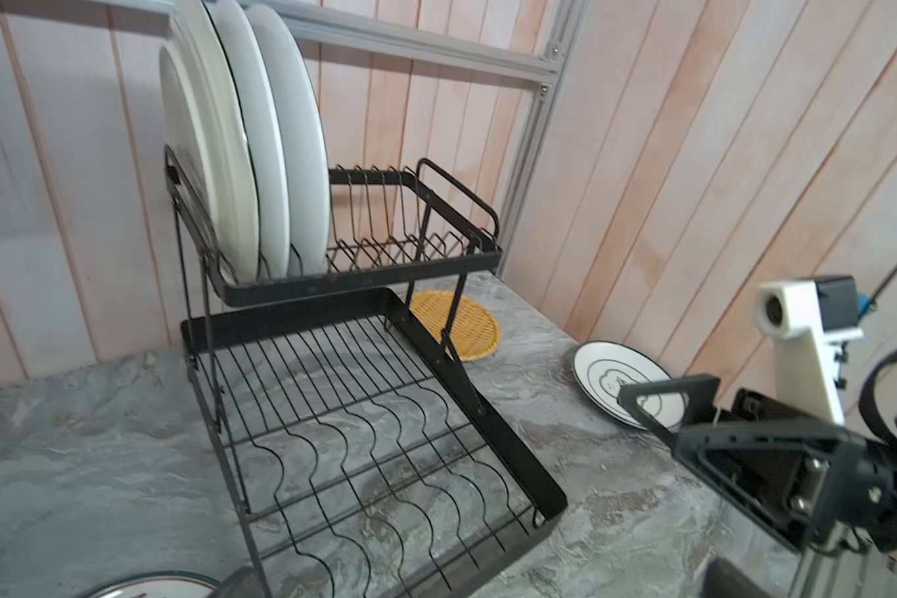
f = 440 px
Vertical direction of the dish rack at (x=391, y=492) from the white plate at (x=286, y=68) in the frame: down
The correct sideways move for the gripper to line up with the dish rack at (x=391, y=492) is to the left.
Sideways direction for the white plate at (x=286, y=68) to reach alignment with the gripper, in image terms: right.
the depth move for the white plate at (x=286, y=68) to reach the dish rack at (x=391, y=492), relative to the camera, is farther
